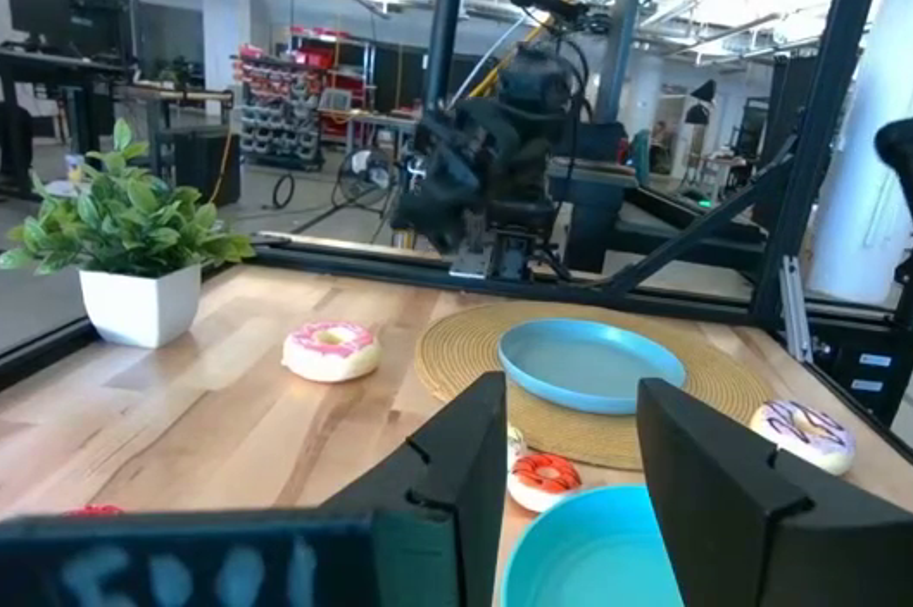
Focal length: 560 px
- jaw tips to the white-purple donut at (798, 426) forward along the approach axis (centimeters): 27.7
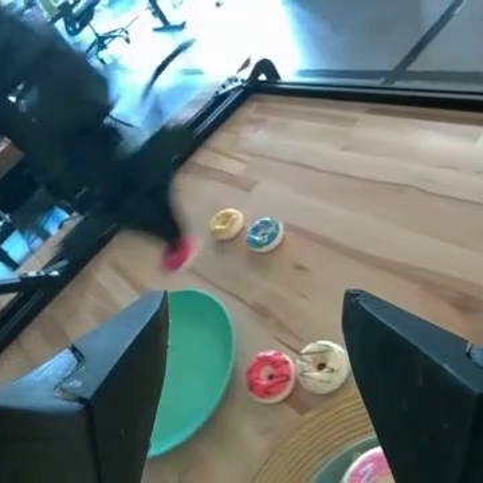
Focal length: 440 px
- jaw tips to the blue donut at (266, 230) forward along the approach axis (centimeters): 42.3
